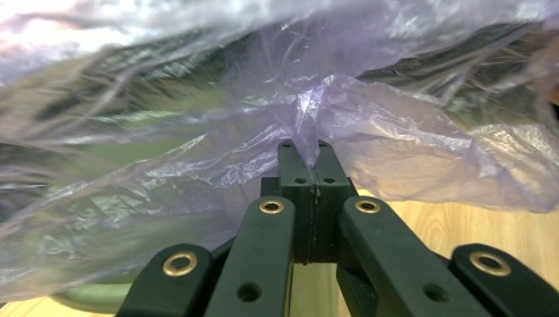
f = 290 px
Between pixel (299, 256) and pixel (524, 226), which is further from where the shot was taken?
=> Pixel (524, 226)
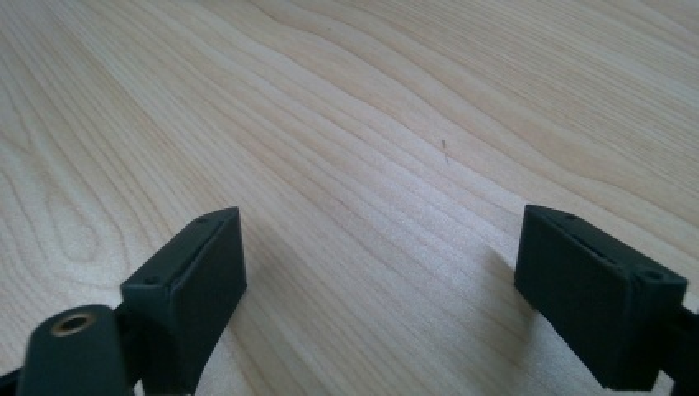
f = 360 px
Between pixel (485, 372) and pixel (475, 197), which is further from where the shot was taken?
=> Pixel (475, 197)
